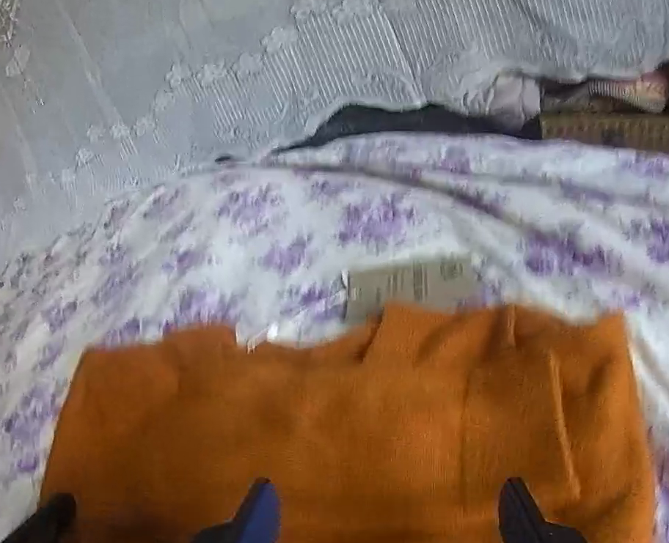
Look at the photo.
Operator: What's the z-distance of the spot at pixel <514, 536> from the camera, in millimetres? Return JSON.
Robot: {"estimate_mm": 75}
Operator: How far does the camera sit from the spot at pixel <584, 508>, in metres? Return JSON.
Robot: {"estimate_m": 0.120}
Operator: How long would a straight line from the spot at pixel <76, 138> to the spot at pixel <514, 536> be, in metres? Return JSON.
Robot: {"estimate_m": 0.919}
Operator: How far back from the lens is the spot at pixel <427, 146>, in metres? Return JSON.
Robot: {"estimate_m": 0.408}
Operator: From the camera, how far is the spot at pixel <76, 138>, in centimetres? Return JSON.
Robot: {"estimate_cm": 74.7}
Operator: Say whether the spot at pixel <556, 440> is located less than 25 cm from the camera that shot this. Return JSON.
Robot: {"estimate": true}
